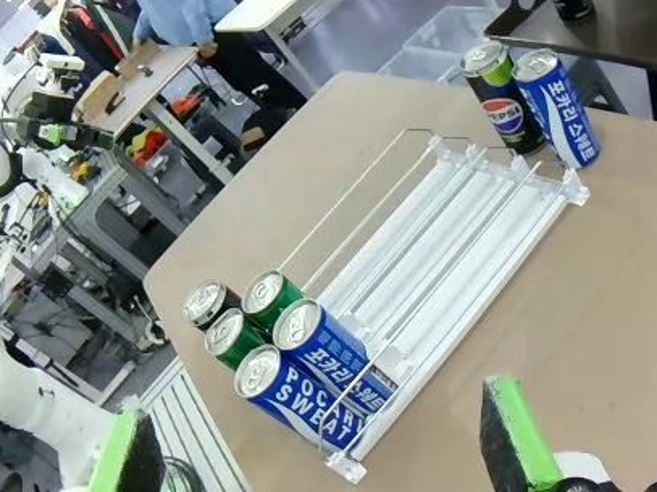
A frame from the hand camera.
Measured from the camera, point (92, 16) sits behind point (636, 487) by 3427 mm.
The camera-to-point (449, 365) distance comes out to 558 mm.
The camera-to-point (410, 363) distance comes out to 577 mm.
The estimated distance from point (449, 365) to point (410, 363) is 41 mm.
